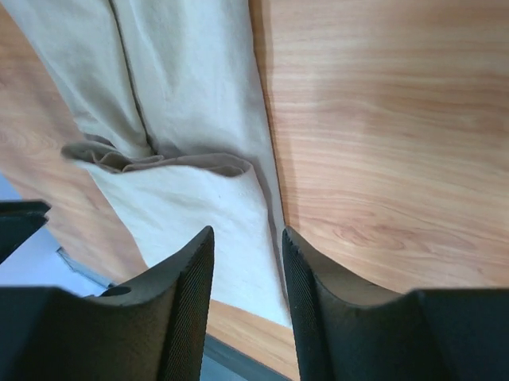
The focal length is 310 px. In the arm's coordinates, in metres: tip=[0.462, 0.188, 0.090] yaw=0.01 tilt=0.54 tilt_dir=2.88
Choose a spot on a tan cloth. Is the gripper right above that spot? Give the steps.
Tan cloth: at (156, 78)
Spot straight below the gripper: (303, 159)
Offset right in the image ≈ -0.113 m
Offset up in the image ≈ 0.030 m
Image right, in the arm's axes = (cos(yaw), sin(yaw)) = (cos(0.01), sin(0.01)) = (1.000, 0.010)
Image up, in the arm's axes = (-sin(yaw), cos(yaw)) = (-0.010, 1.000)
Move = offset right × image right + offset up × image up = -0.113 × (1.000, 0.010) + 0.030 × (-0.010, 1.000) = (-0.113, 0.029) m
Goal = tip + move = (0.462, 0.188) + (-0.113, 0.029) = (0.349, 0.217) m
Distance to move = √((-0.113)² + 0.029²) = 0.117 m
Lined up (within 0.02 m)? 0.117 ≥ 0.02, so no
